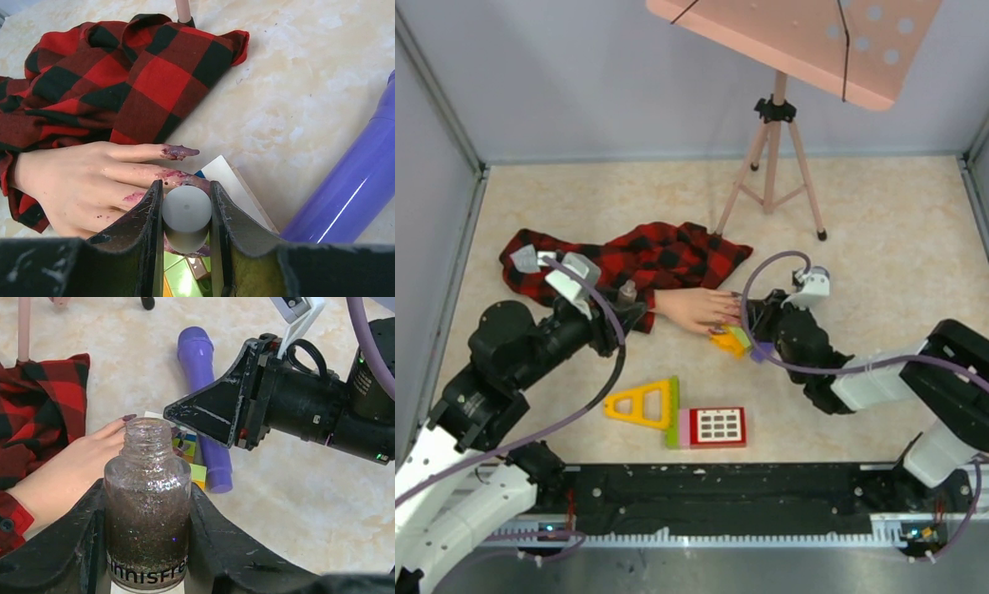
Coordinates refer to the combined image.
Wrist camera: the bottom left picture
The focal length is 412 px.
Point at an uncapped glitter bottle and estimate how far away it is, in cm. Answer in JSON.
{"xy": [146, 496], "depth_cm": 10.3}
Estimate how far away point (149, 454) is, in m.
0.103
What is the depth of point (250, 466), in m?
0.496
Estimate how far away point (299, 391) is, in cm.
34.2
